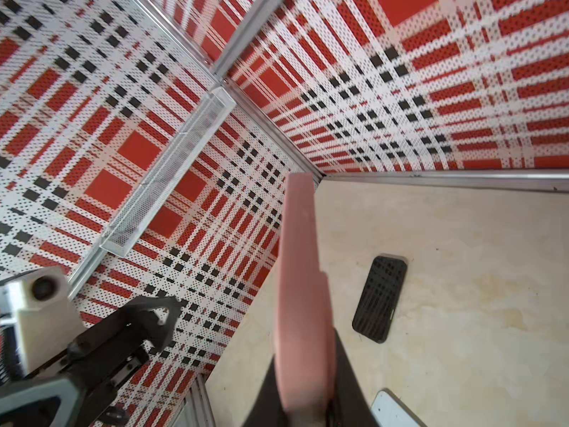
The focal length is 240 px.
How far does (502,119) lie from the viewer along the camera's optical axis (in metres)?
0.36

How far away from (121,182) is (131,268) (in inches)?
8.37

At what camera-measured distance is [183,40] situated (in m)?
0.64

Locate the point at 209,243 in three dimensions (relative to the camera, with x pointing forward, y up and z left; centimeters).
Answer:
(76.2, -8.6, 22.6)

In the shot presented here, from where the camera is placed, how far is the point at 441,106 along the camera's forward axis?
1.324 ft

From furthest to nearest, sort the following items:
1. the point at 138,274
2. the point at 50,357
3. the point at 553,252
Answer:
the point at 138,274 > the point at 553,252 > the point at 50,357

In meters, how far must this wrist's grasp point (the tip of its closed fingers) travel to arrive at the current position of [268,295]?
0.67

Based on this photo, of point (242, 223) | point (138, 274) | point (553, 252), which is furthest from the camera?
point (242, 223)

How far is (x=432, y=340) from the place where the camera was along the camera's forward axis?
14.12 inches

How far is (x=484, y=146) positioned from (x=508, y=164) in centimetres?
5.4

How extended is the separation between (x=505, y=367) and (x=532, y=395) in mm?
31

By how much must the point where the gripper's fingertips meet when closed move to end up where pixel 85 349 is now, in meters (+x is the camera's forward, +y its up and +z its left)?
(0.157, -0.074, 0.198)

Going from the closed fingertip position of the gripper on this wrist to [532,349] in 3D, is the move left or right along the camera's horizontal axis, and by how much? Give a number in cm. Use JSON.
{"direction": "right", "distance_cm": 30.2}

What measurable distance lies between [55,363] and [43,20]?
658 millimetres

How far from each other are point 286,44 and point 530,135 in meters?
0.46

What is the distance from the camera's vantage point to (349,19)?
36.0cm

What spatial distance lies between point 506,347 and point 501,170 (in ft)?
1.01

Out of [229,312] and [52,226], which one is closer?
[52,226]

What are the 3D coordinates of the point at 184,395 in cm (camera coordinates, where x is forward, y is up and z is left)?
(78.1, -52.7, 30.4)

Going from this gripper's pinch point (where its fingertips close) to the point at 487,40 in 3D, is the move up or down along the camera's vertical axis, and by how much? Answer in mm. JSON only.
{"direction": "up", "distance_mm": 259}

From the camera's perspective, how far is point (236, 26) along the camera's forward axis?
1.673ft

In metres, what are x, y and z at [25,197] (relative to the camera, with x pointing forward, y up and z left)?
(0.565, 0.033, 0.553)

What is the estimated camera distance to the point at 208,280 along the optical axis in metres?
0.77

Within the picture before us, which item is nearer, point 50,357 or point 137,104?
point 50,357

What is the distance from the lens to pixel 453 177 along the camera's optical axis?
485mm

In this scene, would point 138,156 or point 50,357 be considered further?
point 138,156

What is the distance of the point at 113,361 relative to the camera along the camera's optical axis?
0.884 ft
